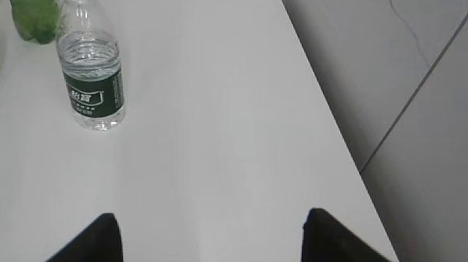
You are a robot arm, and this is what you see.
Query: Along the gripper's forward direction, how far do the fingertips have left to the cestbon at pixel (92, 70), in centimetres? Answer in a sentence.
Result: The axial distance from the jaws to the cestbon at pixel (92, 70) is 29.6 centimetres.
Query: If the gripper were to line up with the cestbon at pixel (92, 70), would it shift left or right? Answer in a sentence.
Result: In the photo, the cestbon at pixel (92, 70) is found to the left of the gripper.
